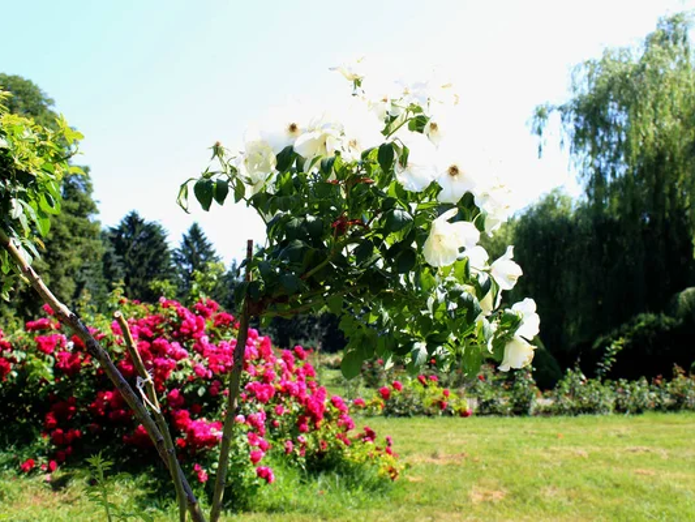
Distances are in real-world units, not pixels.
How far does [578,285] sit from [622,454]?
8471 mm

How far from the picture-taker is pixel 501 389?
1051cm

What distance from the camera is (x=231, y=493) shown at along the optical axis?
409 centimetres

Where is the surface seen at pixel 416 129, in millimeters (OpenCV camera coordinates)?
(137, -260, 1354)

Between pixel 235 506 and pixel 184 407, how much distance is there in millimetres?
717

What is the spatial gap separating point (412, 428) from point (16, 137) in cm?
690

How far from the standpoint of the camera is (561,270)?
1478cm

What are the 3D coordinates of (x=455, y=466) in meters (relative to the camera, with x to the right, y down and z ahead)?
(0.90, 1.71, 5.69)

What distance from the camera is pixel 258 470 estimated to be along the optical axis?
402 cm

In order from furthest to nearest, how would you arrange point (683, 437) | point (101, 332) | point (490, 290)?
point (683, 437) → point (101, 332) → point (490, 290)

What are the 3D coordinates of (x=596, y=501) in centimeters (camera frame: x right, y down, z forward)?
(168, 162, 458)

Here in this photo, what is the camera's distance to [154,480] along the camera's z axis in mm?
4040

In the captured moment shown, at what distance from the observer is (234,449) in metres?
4.06

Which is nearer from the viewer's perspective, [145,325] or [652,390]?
[145,325]

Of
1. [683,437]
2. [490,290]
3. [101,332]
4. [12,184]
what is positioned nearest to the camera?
[490,290]

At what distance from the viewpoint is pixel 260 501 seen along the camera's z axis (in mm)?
4043

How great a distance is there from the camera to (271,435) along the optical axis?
15.6 ft

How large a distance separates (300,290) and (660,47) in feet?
46.2

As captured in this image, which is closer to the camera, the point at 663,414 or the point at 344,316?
the point at 344,316

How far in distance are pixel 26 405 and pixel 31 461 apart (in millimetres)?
752

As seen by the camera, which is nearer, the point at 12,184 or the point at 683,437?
the point at 12,184

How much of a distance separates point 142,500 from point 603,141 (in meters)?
11.9

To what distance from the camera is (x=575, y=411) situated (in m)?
10.1
